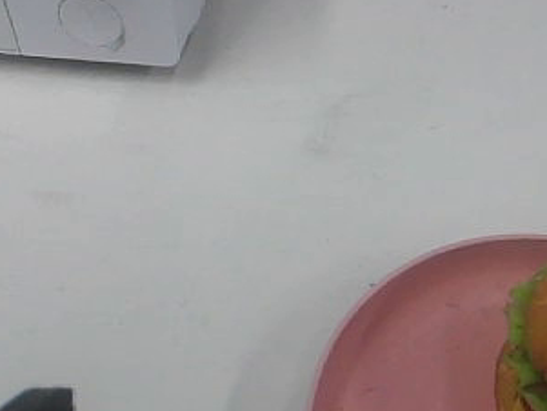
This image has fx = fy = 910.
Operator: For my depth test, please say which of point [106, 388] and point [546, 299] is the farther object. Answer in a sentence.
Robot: Depth comparison of point [106, 388] and point [546, 299]: the farther is point [106, 388].
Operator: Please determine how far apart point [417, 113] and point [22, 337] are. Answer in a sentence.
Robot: The Euclidean distance from point [417, 113] to point [22, 337] measures 0.249 m.
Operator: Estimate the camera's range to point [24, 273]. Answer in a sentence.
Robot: From the viewpoint of this photo, point [24, 273] is 0.454 m away.
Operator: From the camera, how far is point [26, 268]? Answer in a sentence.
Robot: The distance from the camera to point [26, 268] is 0.456 m.
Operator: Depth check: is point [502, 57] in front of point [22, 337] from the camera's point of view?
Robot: Nope.
